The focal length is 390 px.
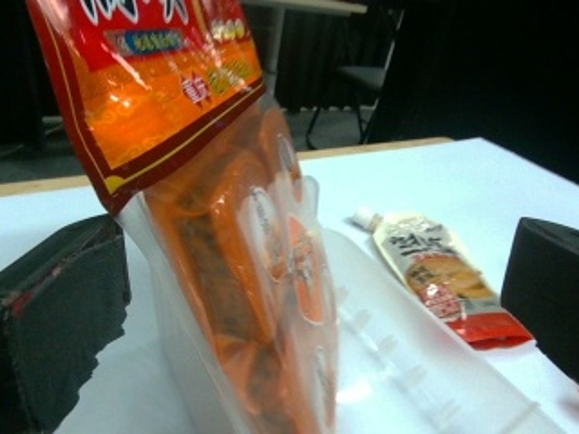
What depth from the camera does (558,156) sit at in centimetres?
115.8

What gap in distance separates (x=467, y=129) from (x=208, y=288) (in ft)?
4.943

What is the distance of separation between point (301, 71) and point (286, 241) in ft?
8.104

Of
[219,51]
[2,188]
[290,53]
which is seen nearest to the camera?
[219,51]

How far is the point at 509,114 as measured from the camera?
1.277 meters

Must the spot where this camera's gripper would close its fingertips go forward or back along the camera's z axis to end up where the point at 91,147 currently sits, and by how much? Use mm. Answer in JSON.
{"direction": "back", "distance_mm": 40}

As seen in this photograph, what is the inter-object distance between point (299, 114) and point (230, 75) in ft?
8.168

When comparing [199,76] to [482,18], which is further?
[482,18]

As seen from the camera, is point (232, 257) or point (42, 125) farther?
point (42, 125)

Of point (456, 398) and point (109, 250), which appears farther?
point (456, 398)

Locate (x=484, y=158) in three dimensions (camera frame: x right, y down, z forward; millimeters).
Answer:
(307, -93, 628)

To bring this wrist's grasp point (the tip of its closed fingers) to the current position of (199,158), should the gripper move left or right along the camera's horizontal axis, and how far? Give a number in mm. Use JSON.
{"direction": "left", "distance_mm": 31}

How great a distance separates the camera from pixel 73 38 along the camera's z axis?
0.079 m

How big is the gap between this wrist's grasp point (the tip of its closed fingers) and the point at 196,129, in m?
0.049

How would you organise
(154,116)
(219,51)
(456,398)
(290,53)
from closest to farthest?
(154,116) < (219,51) < (456,398) < (290,53)

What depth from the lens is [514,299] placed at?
0.088 m

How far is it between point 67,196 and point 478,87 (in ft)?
4.541

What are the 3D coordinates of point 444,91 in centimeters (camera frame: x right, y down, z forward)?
(57.4, -46.8, 147.3)

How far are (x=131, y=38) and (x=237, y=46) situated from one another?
94mm

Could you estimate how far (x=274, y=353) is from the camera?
11.5 centimetres

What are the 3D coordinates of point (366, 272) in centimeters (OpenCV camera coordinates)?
(5.2, 3.7, 26.7)

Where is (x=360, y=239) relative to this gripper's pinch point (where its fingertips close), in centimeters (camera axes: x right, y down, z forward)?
(6.2, 1.4, 26.6)

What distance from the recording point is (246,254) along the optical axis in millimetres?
105

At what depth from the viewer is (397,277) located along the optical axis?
1.099 ft

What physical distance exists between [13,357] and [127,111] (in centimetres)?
5.8

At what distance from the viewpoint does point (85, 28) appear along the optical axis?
3.30 inches

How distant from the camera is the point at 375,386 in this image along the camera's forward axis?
0.810 ft
